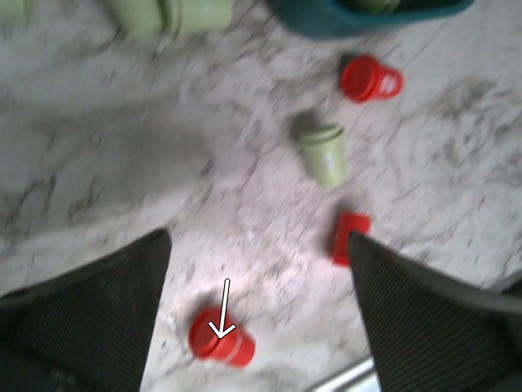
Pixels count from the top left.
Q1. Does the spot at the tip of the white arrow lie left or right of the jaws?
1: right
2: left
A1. 2

